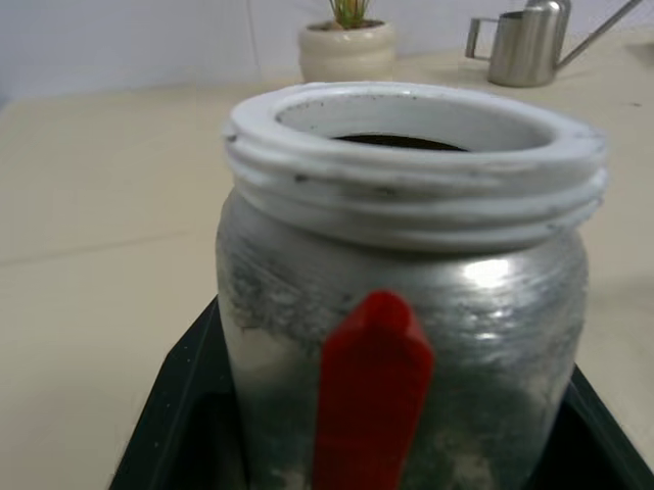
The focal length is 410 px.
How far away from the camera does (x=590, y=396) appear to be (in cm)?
6.3

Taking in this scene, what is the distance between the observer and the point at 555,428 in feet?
0.21

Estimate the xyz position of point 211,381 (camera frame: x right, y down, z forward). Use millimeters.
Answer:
(-18, 21, 61)

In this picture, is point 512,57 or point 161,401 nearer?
point 161,401

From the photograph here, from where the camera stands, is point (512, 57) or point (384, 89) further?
point (512, 57)

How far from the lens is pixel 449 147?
2.81 inches

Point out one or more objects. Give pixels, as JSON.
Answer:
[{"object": "jar", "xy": [491, 347]}]

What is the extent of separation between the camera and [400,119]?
0.07 m

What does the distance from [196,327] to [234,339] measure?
0.041 feet

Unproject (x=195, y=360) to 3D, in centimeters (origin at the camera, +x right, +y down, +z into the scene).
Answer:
(-2.1, 1.8, 6.4)

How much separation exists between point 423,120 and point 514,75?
0.51 metres

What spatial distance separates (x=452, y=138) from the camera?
0.07 meters

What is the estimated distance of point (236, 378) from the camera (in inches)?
2.41

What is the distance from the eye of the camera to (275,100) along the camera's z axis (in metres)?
0.07

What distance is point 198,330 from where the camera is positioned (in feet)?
0.23

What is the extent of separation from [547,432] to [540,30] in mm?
523
